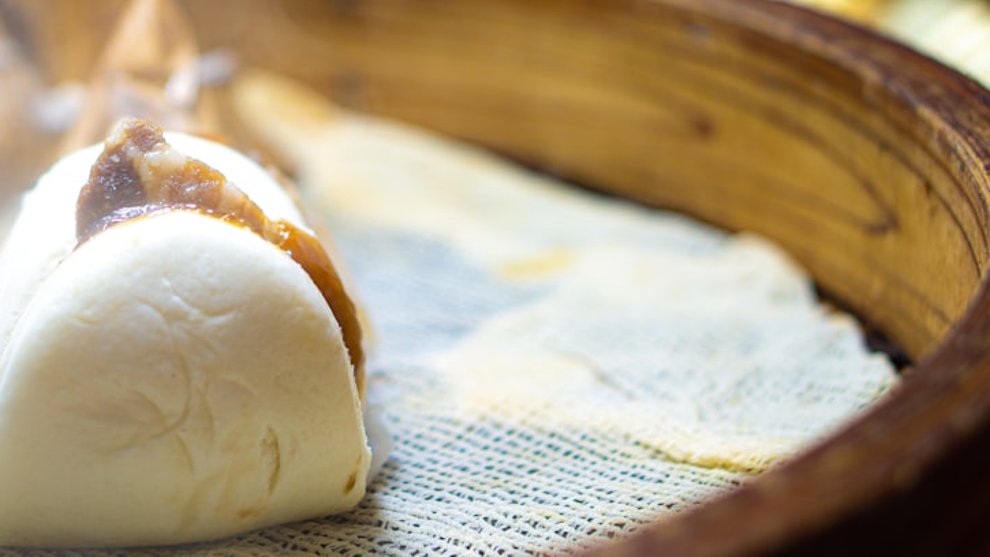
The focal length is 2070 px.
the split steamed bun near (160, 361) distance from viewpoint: 37.1 centimeters.
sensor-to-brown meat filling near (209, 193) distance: 39.2 centimeters.
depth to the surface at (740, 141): 50.5 centimeters.
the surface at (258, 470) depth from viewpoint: 37.9 centimeters.
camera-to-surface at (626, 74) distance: 53.6 centimeters.
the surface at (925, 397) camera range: 33.3 centimeters.
